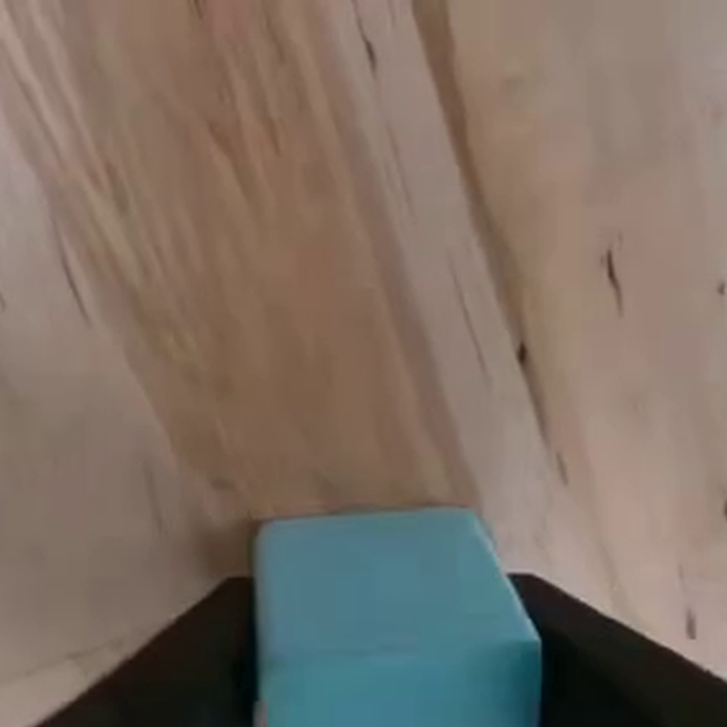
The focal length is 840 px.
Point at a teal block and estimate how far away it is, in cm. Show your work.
Position in the image: (400, 643)
Endpoints: (261, 695), (539, 676)
Span in the image = √((539 - 261)² + (695 - 676)²) = 279 px
Physical span ≈ 2.9 cm
Distance from the camera = focal length × physical span / span in the image = 840 × 2.9 / 279 = 8.7 cm
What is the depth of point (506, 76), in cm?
9.5
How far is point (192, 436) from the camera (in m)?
0.109
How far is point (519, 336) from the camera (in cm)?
10.7
